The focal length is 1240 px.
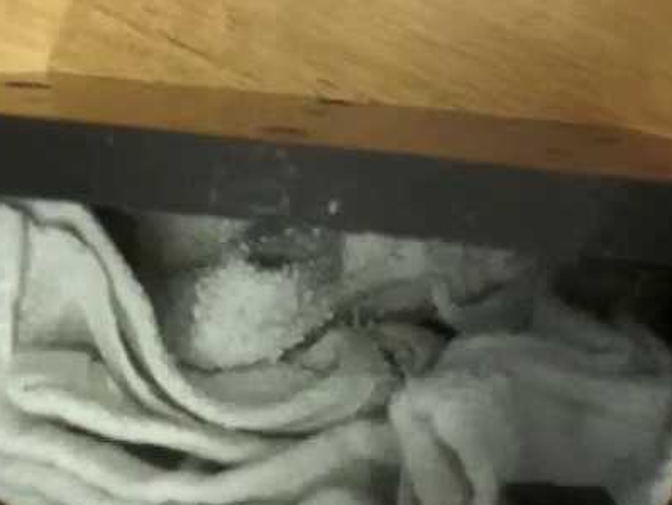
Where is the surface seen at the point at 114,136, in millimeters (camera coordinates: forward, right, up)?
(166, -29, 15)

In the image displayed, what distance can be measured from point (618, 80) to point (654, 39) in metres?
0.011

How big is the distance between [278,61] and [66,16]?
0.048 m

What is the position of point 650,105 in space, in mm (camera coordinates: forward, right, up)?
(281, 70, 32)

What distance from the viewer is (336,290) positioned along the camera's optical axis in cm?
22.1

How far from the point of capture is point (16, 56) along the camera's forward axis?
0.288 meters

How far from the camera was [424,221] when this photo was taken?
0.161 metres

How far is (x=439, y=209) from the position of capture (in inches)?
6.33

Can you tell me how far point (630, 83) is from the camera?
0.920ft

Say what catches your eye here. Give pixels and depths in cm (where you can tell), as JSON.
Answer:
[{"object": "cloth", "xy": [195, 477]}, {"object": "box", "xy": [9, 155], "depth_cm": 16.8}]

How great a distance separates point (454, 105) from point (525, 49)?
0.019 meters

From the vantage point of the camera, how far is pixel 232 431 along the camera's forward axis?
20.9cm

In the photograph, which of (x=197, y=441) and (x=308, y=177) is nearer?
(x=308, y=177)

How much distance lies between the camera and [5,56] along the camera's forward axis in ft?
0.946

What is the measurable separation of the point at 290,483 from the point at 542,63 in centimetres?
12.4

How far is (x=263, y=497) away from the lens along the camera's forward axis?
20.4 centimetres
